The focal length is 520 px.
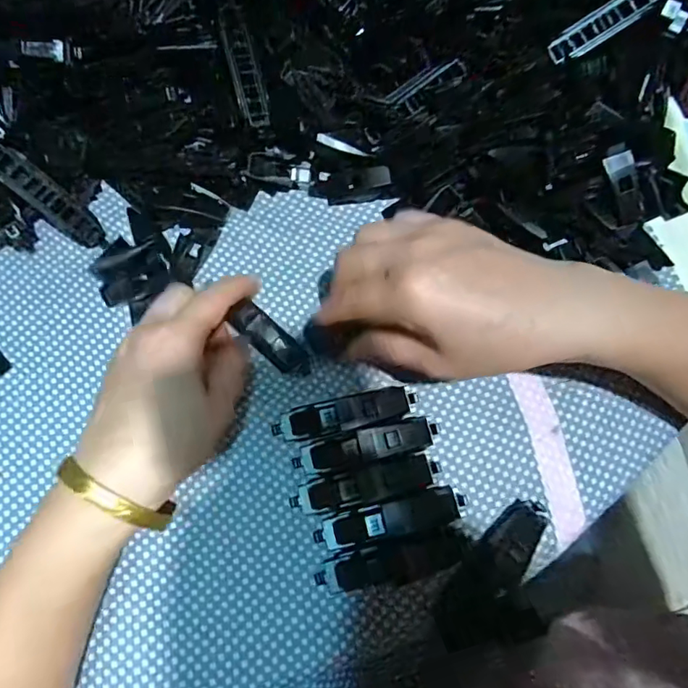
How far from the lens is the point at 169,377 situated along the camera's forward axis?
0.773 ft

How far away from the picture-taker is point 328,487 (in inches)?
11.39

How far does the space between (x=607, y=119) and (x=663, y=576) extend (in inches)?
16.97

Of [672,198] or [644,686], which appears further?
[672,198]

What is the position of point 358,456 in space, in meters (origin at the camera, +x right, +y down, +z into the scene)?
(0.008, 0.061, 0.289)

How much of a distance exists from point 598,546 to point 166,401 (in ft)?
1.52

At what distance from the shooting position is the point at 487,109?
312 millimetres

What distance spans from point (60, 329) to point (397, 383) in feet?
0.68

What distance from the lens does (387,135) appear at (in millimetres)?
317

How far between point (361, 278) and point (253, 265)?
9.6 cm

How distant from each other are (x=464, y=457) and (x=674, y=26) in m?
0.31

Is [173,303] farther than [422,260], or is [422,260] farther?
[173,303]

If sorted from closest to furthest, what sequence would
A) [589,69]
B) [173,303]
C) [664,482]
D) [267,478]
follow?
[173,303], [267,478], [589,69], [664,482]

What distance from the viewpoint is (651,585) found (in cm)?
50.6

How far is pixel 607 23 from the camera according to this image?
325 millimetres

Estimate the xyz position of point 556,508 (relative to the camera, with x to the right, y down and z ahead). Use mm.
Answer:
(116, 89, 293)

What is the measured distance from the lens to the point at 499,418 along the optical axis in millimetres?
303

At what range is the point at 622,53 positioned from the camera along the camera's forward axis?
1.071ft

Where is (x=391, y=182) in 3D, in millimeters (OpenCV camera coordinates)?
(30, -103, 324)

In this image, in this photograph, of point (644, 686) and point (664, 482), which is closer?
point (644, 686)

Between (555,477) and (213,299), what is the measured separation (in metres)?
0.21

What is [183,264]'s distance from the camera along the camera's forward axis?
31.9 cm

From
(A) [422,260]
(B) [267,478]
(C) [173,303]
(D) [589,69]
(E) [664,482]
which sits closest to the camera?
(A) [422,260]
